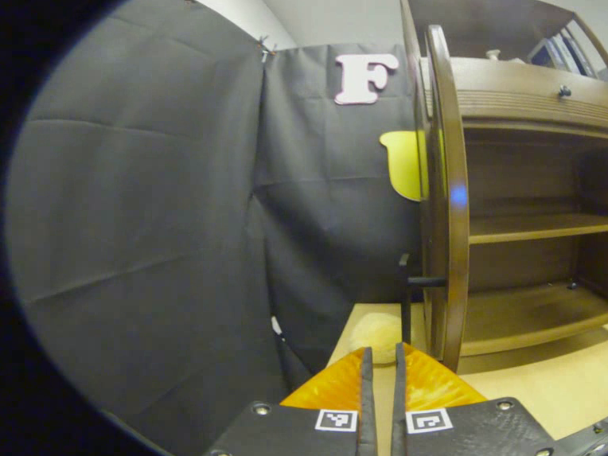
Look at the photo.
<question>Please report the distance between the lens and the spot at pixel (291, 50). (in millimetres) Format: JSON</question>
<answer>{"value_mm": 987}</answer>
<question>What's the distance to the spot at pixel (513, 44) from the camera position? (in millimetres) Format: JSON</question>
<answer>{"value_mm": 457}</answer>
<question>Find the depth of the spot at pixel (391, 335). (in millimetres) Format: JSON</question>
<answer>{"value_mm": 534}</answer>
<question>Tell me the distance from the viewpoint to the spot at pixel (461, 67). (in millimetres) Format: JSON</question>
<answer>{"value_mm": 315}</answer>
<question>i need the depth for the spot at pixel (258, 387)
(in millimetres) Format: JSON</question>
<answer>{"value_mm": 722}</answer>
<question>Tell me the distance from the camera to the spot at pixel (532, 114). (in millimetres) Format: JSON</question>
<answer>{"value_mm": 269}</answer>
